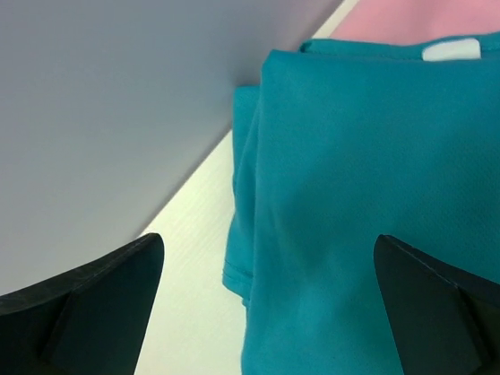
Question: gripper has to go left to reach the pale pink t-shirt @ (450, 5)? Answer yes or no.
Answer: No

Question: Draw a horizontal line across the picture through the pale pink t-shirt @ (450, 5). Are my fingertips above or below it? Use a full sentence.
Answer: In the picture, the fingertips are below the pale pink t-shirt @ (450, 5).

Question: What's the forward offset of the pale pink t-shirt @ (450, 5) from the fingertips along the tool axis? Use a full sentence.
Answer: Ignoring sideways offset, the pale pink t-shirt @ (450, 5) is ahead of the fingertips along the tool axis by 110 mm.

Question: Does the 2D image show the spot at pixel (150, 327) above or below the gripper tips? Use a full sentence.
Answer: The spot at pixel (150, 327) appears below the gripper tips in the 2D image.

